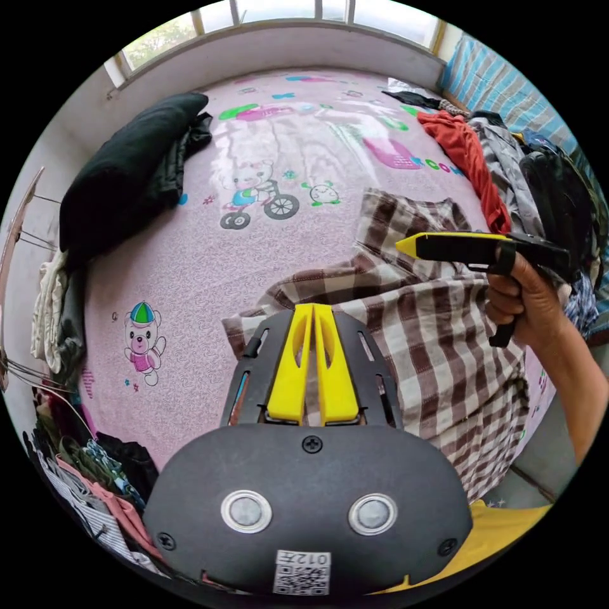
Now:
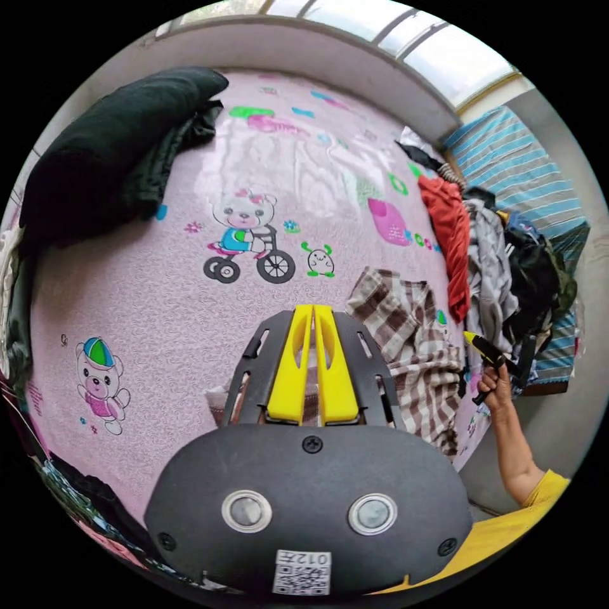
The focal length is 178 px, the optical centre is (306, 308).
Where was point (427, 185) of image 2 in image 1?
[426, 118]
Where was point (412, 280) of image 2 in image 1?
[433, 200]
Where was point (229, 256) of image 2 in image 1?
[240, 209]
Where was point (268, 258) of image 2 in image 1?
[273, 202]
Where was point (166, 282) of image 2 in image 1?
[193, 243]
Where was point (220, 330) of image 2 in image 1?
[238, 266]
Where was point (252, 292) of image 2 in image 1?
[262, 230]
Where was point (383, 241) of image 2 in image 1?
[388, 168]
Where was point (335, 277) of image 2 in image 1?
[341, 203]
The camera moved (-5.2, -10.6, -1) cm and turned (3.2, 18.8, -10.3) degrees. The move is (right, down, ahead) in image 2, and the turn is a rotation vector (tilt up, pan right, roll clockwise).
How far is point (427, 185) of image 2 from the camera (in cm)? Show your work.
Same point in image 1: (426, 118)
Lens distortion: too large to triangulate
Depth by eye ≈ 49.5 cm
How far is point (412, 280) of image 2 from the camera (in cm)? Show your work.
Same point in image 1: (433, 200)
Lens distortion: too large to triangulate
Depth by eye ≈ 38.3 cm
